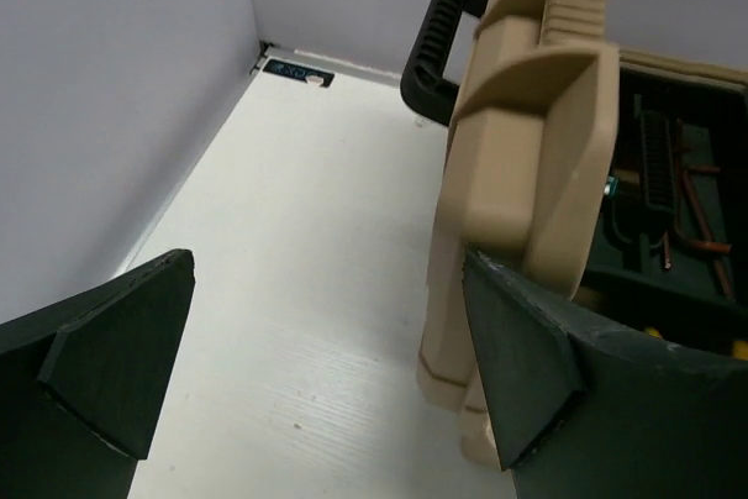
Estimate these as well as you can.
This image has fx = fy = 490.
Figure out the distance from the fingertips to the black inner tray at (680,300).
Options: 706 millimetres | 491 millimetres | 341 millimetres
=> 341 millimetres
